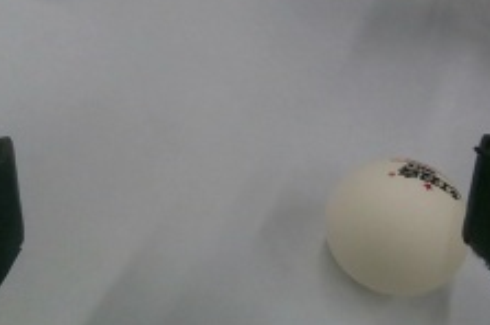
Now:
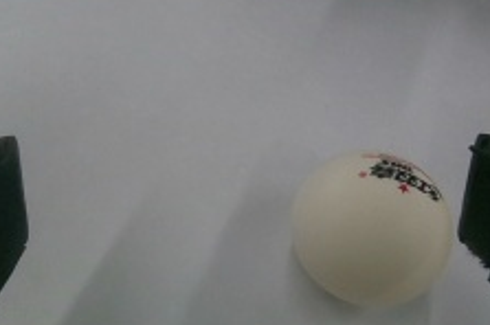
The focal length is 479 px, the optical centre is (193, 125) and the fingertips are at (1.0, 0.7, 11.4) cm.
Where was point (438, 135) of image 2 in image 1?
[456, 153]
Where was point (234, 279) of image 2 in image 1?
[269, 273]
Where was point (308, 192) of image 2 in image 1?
[342, 191]
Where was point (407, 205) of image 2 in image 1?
[431, 202]
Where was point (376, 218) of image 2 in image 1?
[405, 213]
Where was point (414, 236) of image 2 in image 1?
[437, 230]
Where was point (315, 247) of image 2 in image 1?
[348, 239]
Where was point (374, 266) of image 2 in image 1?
[401, 255]
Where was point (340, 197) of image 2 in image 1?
[372, 193]
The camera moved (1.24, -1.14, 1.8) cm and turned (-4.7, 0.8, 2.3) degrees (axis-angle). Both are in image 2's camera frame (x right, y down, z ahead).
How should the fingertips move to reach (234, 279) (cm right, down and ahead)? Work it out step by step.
Same point in image 1: (269, 273)
Lens distortion: small
Corrected for the turn = (269, 273) rotated by (4.7, -0.8, -2.3) degrees = (266, 228)
Parallax in y = 228 - 279 = -51 px
Pixels from centre = 228 - 125 = 103 px
Depth = (focal length * move down - pixels from centre * move ahead) / parallax = (479 * (-1.14) - 103 * 1.8) / (-51) = (-546.06 - 185.4) / (-51) = -731.46 / (-51) = 14.3 cm
Right of the camera = (x - centre x) * depth / focal length = (234 - 193) * 14.3 / 479 = 1.2 cm
Down from the camera = (y - centre y) * depth / focal length = (279 - 125) * 14.3 / 479 = 4.6 cm
Offset = (right, down, depth) - fingertips = (1.2, 4.6, 14.3) - (1.0, 0.7, 11.4) = (0.2, 3.9, 2.9) cm
Between the fingers? no
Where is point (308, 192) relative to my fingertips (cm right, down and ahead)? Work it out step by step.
Same point in image 1: (342, 191)
Lens distortion: small
Corrected for the turn = (342, 191) rotated by (4.7, -0.8, -2.3) degrees = (335, 145)
Parallax in y = 145 - 192 = -47 px
Pixels from centre = 145 - 125 = 20 px
Depth = (focal length * move down - pixels from centre * move ahead) / parallax = (479 * (-1.14) - 20 * 1.8) / (-47) = (-546.06 - 36) / (-47) = -582.06 / (-47) = 12.4 cm
Right of the camera = (x - centre x) * depth / focal length = (308 - 193) * 12.4 / 479 = 3.0 cm
Down from the camera = (y - centre y) * depth / focal length = (192 - 125) * 12.4 / 479 = 1.7 cm
Offset = (right, down, depth) - fingertips = (3.0, 1.7, 12.4) - (1.0, 0.7, 11.4) = (2.0, 1.0, 1.0) cm
Between the fingers? maybe
